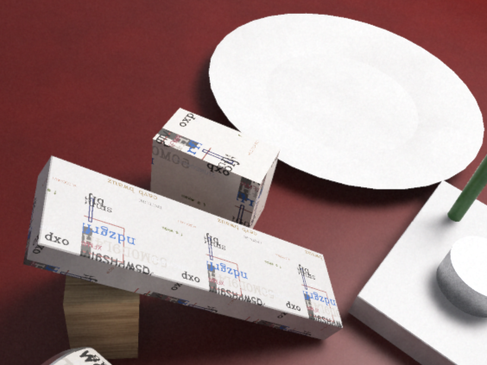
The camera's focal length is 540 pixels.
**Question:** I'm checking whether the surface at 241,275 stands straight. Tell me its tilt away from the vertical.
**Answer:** 62°

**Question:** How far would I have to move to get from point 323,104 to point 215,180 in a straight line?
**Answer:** 16 centimeters

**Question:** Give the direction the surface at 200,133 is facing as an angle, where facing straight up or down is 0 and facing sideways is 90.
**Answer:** 0°

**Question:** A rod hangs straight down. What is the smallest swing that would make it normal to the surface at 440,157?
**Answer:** 13°

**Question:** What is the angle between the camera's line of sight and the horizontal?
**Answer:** 46°

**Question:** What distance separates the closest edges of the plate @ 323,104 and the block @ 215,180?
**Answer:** 3 centimeters

